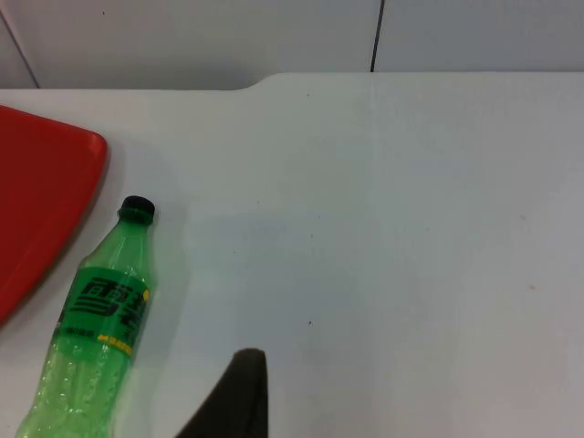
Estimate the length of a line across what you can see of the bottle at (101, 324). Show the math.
Real size ≈ 6.4 cm
Edges: (61, 310), (139, 339)
Size in pixels = √((139 − 61)² + (339 − 310)²) = 83 px
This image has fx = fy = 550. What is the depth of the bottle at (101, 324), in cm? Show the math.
Distance from the camera = focal length × real size / size in pixels = 550 × 6.4 / 83 = 42.4 cm
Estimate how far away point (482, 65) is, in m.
0.641
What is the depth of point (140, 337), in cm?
48.1
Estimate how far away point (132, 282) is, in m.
0.453
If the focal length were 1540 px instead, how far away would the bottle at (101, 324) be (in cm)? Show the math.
Distance from the camera = focal length × real size / size in pixels = 1540 × 6.4 / 83 = 118.7 cm
